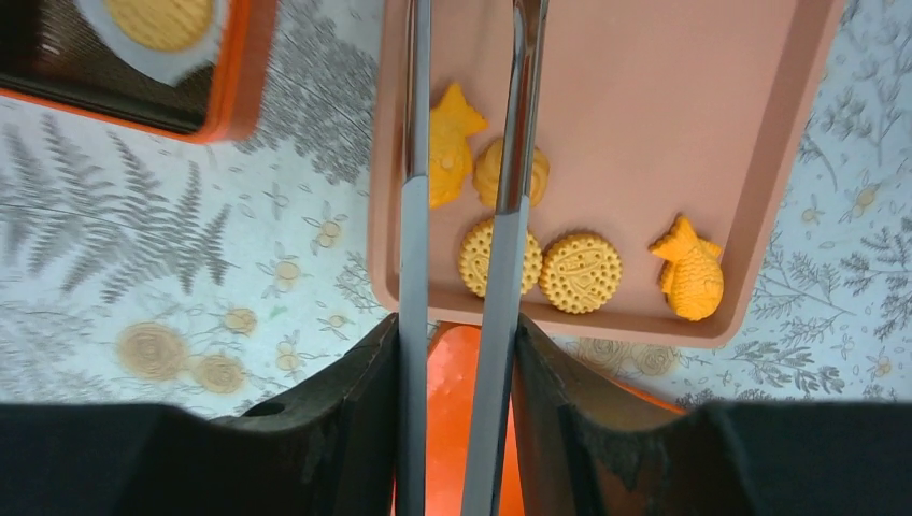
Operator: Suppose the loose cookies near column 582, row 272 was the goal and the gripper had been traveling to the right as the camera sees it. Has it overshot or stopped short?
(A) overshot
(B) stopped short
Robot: B
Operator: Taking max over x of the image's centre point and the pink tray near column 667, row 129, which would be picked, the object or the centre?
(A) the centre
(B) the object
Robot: B
